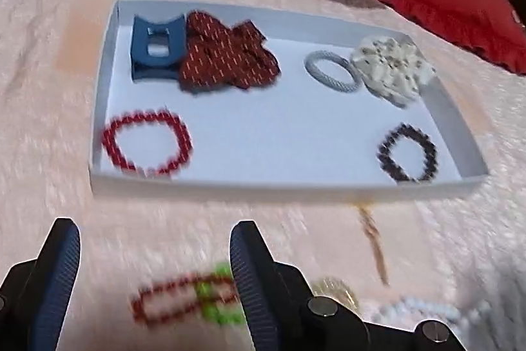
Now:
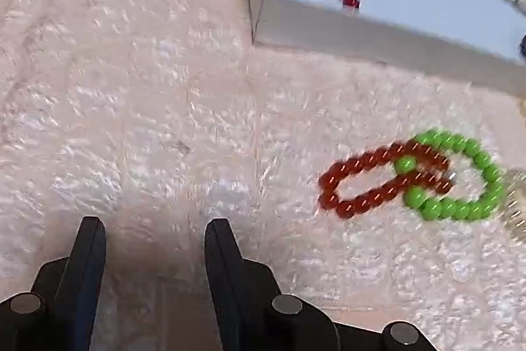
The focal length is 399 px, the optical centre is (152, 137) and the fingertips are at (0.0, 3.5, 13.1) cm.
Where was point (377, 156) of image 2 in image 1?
[179, 284]
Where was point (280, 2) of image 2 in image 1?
[100, 177]
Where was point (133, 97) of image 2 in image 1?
[0, 247]
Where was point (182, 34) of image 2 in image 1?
[40, 194]
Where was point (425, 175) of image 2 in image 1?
[222, 295]
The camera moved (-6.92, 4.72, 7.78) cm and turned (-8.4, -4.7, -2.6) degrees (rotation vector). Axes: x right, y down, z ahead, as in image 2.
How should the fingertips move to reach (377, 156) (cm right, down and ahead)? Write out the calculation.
Same point in image 1: (179, 284)
Lens distortion: too large to triangulate
Estimated depth ~ 15.4 cm
Right of the camera ~ 9.8 cm
Down from the camera ~ 0.8 cm
From the fingertips = (right, down, depth) - fingertips = (9.8, 0.8, 15.4) - (0.0, 3.5, 13.1) = (9.8, -2.7, 2.3) cm
Between the fingers? no
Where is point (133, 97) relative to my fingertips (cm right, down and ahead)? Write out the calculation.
Same point in image 1: (0, 247)
Lens distortion: too large to triangulate
Estimated depth ~ 16.9 cm
Right of the camera = (x - centre x) * depth / focal length = (133 - 152) * 16.9 / 399 = -0.8 cm
Down from the camera = (y - centre y) * depth / focal length = (97 - 137) * 16.9 / 399 = -1.7 cm
From the fingertips = (right, down, depth) - fingertips = (-0.8, -1.7, 16.9) - (0.0, 3.5, 13.1) = (-0.8, -5.2, 3.8) cm
Between the fingers? no
